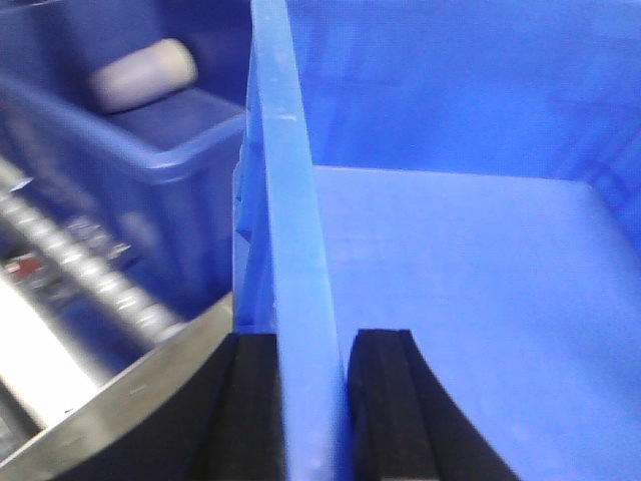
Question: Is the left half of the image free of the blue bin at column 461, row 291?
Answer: yes

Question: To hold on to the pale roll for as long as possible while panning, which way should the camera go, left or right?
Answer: left

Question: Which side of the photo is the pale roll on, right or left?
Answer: left

